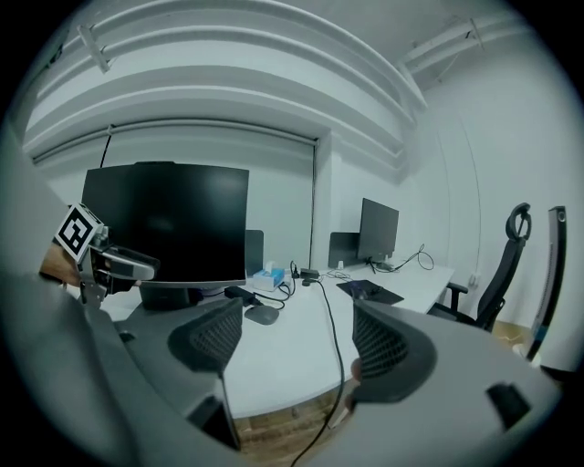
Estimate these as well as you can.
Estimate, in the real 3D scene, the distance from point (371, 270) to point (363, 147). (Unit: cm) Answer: about 107.8 cm
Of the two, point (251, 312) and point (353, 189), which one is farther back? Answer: point (353, 189)
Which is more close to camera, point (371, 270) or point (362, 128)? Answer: point (371, 270)
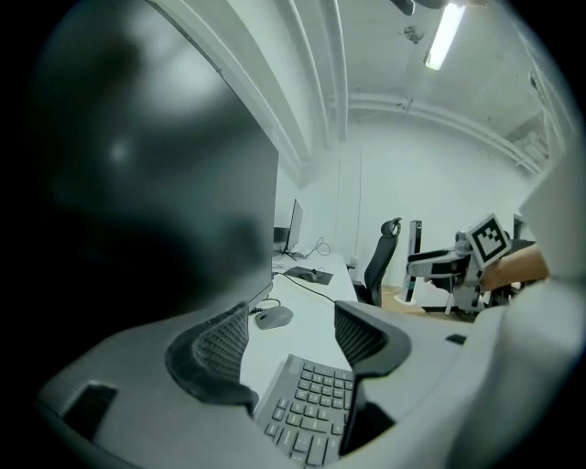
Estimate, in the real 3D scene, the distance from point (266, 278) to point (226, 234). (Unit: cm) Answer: about 15.4 cm
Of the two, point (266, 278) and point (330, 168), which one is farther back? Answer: point (330, 168)
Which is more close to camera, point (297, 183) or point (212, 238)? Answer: point (212, 238)
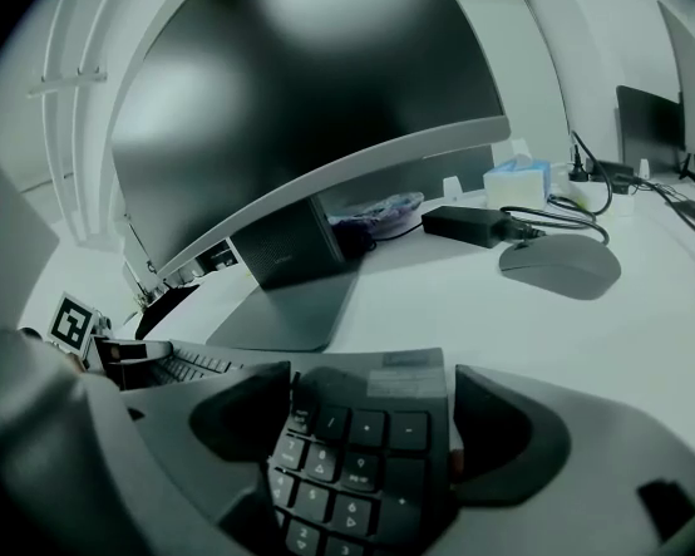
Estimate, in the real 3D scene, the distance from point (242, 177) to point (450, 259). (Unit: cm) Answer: about 23.1 cm
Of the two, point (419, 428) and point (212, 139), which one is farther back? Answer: point (212, 139)
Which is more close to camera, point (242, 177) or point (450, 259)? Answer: point (242, 177)
